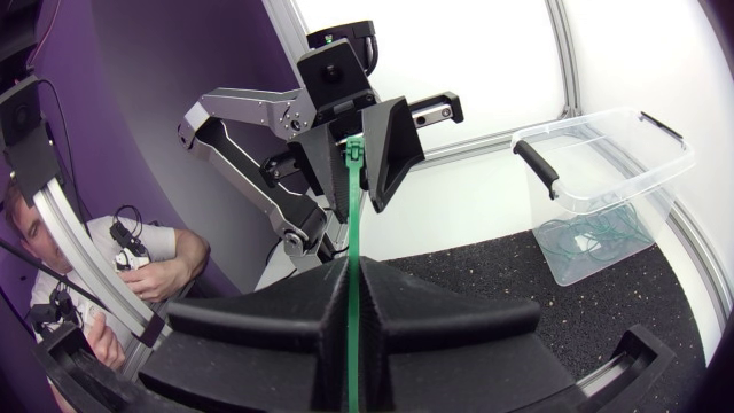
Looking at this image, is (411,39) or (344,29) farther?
(411,39)

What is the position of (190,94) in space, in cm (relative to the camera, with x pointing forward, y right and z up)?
(121.5, -95.9, 57.5)

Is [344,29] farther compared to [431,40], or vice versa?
[431,40]

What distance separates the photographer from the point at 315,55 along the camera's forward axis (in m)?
0.174

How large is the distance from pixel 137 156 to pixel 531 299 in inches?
60.84

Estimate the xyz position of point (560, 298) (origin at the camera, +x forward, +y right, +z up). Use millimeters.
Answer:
(256, 282, -145)

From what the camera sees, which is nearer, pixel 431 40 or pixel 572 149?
pixel 572 149

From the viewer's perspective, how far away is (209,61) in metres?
1.304

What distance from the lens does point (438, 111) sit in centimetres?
17.6

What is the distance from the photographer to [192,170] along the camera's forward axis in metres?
1.247

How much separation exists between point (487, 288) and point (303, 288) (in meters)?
0.361

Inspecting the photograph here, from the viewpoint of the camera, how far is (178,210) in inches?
45.60

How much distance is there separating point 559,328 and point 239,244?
1.645 meters

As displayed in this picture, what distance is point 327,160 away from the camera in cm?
14.2

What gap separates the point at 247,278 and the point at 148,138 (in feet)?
3.439

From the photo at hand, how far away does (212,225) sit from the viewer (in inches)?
53.28

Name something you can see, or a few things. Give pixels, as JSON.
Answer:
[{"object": "transparent bin", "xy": [596, 172]}, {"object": "green strip", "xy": [352, 230]}]

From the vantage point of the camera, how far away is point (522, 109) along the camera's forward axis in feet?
2.043
